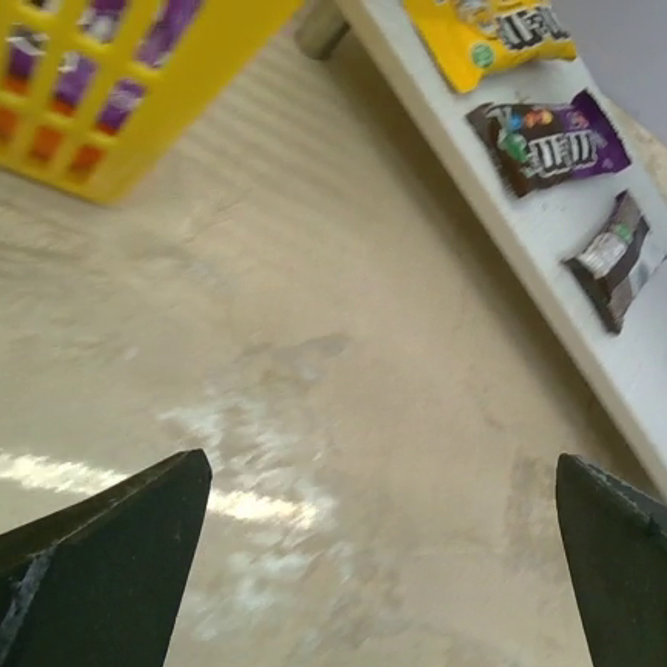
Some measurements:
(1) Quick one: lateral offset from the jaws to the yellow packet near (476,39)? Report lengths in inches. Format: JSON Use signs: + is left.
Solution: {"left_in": -1.9}
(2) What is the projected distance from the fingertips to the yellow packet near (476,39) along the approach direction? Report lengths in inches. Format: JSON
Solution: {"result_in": 12.2}
